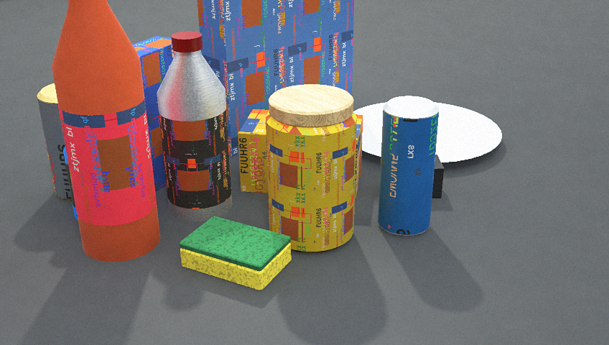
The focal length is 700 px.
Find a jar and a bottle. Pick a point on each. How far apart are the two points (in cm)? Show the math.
Jar: pixel (312, 166), depth ≈ 63.0 cm
Bottle: pixel (194, 134), depth ≈ 69.2 cm
Gap across the image ≈ 12.1 cm
Depth gap = 69.2 − 63.0 = 6.2 cm
Distance = √(gap across the image² + depth gap²) = √(12.1² + 6.2²) = 13.6 cm
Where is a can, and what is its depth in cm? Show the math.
Position in the image: (407, 164)
Edges: (404, 236), (411, 96)
Size in pixels = √((411 − 404)² + (236 − 96)²) = 140 px
Actual size ≈ 13.9 cm
Distance from the camera = focal length × actual size / size in pixels = 700 × 13.9 / 140 = 69.5 cm
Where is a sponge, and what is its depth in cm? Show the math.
Position in the image: (236, 252)
Edges: (184, 239), (284, 265)
Size in pixels = √((284 − 184)² + (265 − 239)²) = 103 px
Actual size ≈ 9.6 cm
Distance from the camera = focal length × actual size / size in pixels = 700 × 9.6 / 103 = 65.2 cm
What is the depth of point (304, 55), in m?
0.91
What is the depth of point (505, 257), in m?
0.67
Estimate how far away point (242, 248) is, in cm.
63.6
